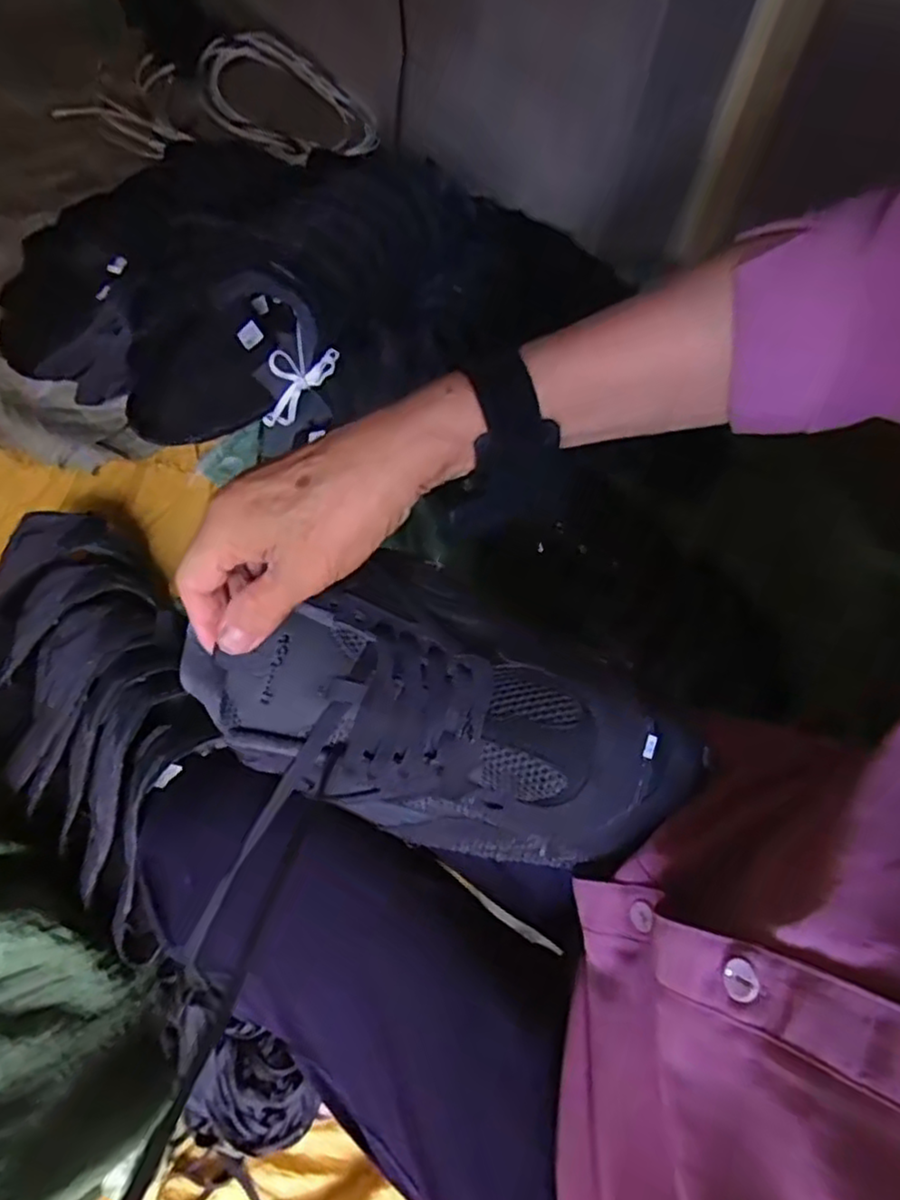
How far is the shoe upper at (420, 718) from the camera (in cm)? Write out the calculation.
Endpoints: (188, 632), (633, 848)
True size ≈ 24.6 cm
Size in pixels = √((633 − 188)² + (848 − 632)²) = 495 px
Focal length ≈ 690 px
Distance from the camera = focal length × true size / size in pixels = 690 × 24.6 / 495 = 34.3 cm
